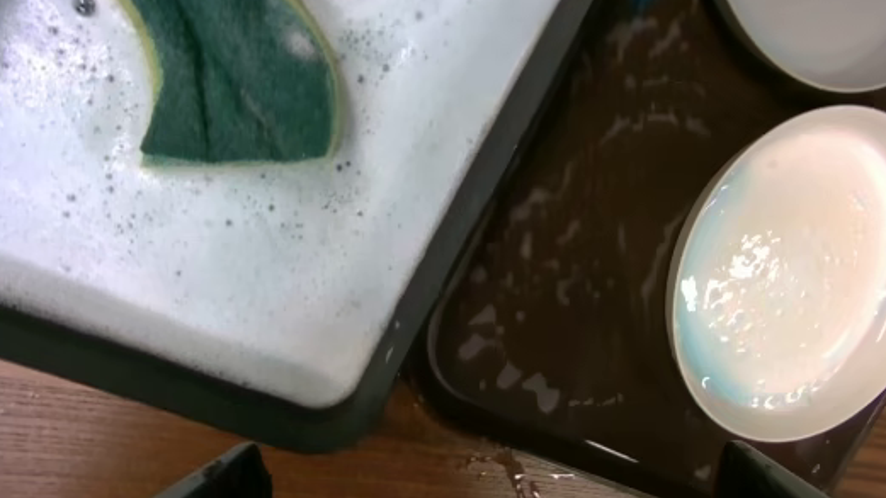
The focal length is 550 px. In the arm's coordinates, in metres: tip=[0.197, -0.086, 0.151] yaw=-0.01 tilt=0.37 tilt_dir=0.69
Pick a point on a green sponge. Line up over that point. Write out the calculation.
Green sponge: at (228, 73)
Going straight down, the gripper lands at: (391, 283)
Gap right in the picture ~ -0.055 m
Gap up in the picture ~ 0.079 m
Picture right, in the arm's axes = (cos(yaw), sin(yaw)) = (cos(-0.01), sin(-0.01)) = (1.000, -0.010)
Picture up, in the arm's axes = (-sin(yaw), cos(yaw)) = (0.010, 1.000)
Move = gap right * picture right + gap up * picture up = -0.055 * (1.000, -0.010) + 0.079 * (0.010, 1.000) = (-0.054, 0.080) m
New position = tip + move = (0.197, -0.086) + (-0.054, 0.080) = (0.143, -0.006) m
Length of the move = sqrt((-0.054)**2 + 0.080**2) = 0.097 m
Already lined up (within 0.02 m)? 0.097 >= 0.02, so no
